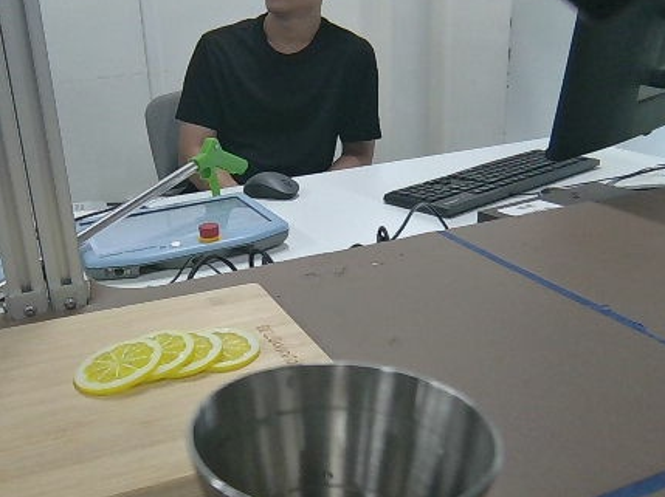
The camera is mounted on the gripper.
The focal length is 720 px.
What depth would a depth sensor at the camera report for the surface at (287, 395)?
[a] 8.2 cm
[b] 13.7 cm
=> b
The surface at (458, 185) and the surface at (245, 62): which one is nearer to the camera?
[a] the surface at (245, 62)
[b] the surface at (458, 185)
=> b
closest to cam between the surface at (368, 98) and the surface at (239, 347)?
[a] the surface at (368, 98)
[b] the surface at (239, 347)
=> b
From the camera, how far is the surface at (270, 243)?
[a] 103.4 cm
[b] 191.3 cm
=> a
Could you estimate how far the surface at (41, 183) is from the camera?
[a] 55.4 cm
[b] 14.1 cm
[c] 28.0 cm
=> a
